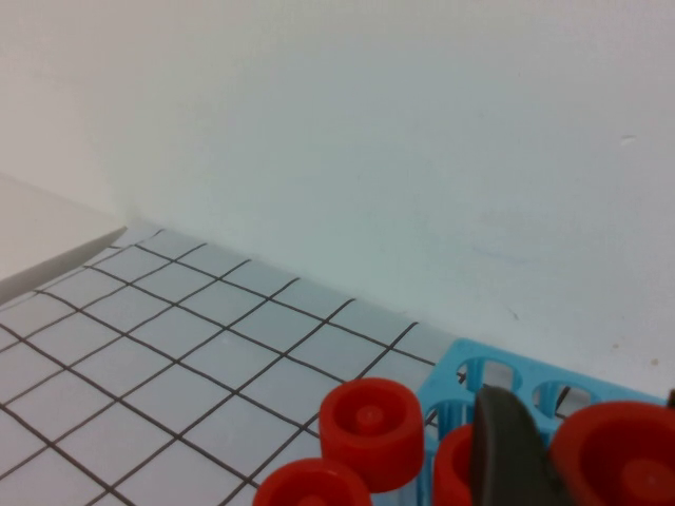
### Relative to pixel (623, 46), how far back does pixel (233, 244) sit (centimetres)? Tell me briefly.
About 21 cm.

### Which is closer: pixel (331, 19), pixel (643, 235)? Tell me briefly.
I'd say pixel (643, 235).

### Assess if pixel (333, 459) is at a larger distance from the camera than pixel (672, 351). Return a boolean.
False

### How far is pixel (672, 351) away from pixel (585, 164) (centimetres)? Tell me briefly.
About 10 cm apart.

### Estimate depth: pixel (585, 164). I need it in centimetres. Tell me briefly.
Somewhere near 29 cm.

